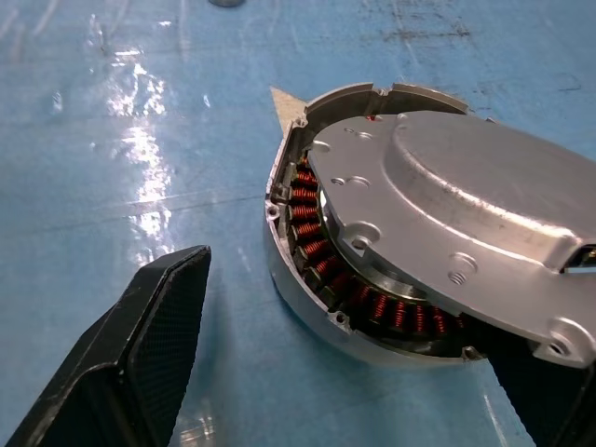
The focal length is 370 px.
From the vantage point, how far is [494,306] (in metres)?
0.06

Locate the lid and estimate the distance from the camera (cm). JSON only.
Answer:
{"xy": [466, 233], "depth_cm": 7.2}

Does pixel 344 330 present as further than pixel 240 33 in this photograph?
No

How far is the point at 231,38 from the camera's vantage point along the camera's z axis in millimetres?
171

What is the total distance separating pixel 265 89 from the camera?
6.30 inches

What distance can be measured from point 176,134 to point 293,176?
0.207 feet

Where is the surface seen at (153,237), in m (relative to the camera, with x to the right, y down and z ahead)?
(-0.047, 0.004, 0.123)

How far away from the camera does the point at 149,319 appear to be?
0.07 metres

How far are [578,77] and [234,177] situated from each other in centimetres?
20.2

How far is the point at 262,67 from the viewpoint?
0.17m

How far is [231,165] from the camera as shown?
0.14 metres

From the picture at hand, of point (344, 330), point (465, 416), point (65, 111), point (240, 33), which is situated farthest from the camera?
point (240, 33)

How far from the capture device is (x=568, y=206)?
0.07 meters

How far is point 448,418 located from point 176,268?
0.09m

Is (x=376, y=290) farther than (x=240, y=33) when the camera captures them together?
No

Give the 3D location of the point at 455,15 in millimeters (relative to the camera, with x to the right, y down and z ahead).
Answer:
(94, -122, 210)

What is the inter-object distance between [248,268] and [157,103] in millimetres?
79

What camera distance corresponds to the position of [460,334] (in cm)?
8.7
